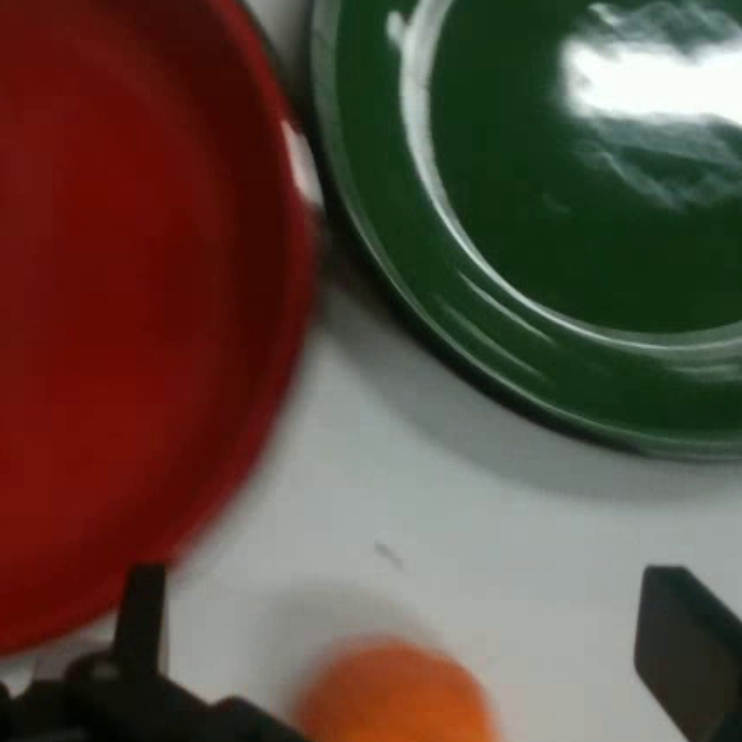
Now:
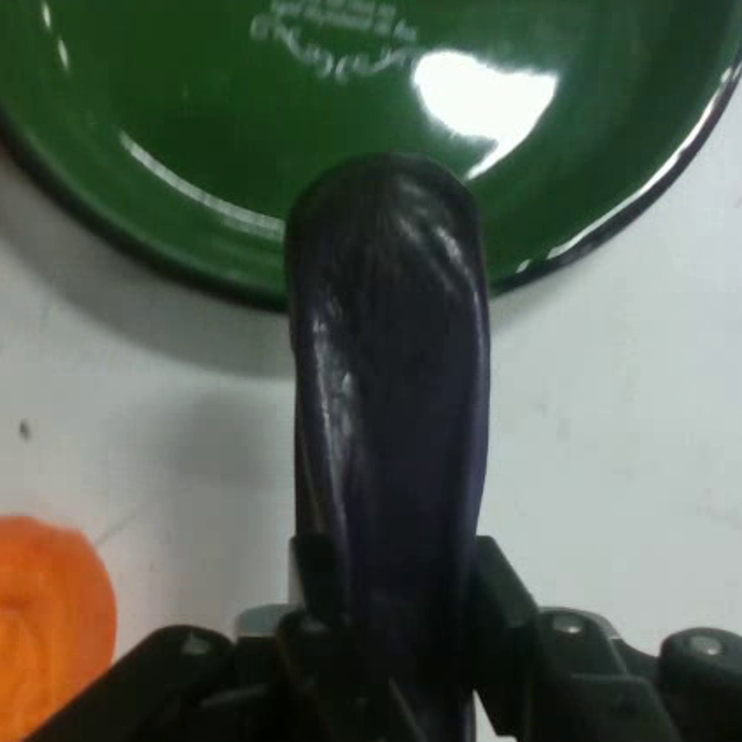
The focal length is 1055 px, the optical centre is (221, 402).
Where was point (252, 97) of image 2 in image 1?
[600, 238]
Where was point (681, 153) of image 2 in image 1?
out of view
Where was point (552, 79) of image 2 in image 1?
out of view
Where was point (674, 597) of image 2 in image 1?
out of view
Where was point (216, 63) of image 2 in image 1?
[565, 208]
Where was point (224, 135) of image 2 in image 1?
[575, 276]
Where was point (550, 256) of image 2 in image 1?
out of view
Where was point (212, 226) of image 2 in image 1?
[574, 367]
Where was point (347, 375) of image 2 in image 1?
out of view
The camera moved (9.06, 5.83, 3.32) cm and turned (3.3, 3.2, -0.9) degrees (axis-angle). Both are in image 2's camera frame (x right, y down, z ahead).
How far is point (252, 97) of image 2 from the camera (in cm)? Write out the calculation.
In image 1: (600, 238)
Lens distortion: small
With the camera's turn undone = (600, 238) rotated by (-3.3, -3.2, 0.9) degrees = (534, 308)
Shift in x = 534 - 252 = 282 px
Pixels from centre = 534 - 221 = 313 px
Depth = (focal length * move right - pixels from centre * move ahead) / shift = (1055 * 9.06 - 313 * 3.32) / 282 = (9558.3 - 1039.16) / 282 = 8519.14 / 282 = 30.2 cm
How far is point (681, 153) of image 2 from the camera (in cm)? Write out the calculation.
In image 1: out of view, so can't triangulate
Depth: about 28.0 cm
